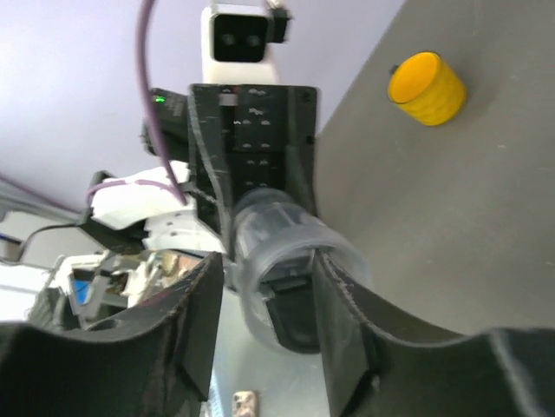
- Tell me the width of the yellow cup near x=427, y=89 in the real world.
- 11.8 centimeters, roughly.
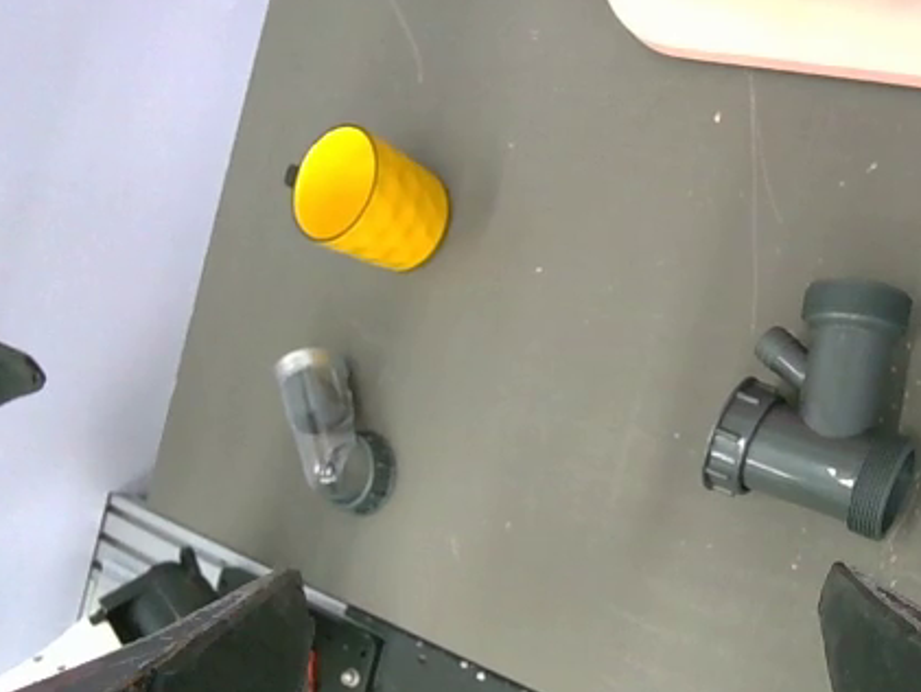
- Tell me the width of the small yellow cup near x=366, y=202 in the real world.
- 8.2 centimeters, roughly.
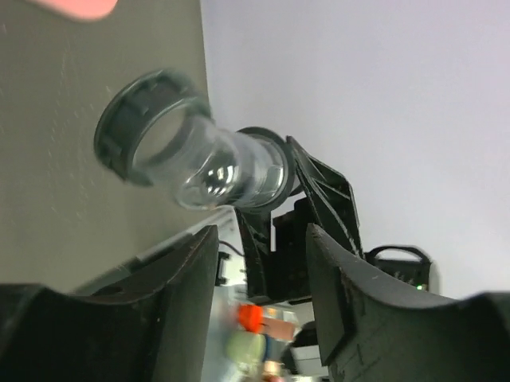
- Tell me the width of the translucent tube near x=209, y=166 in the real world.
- 4.8 centimeters, roughly.
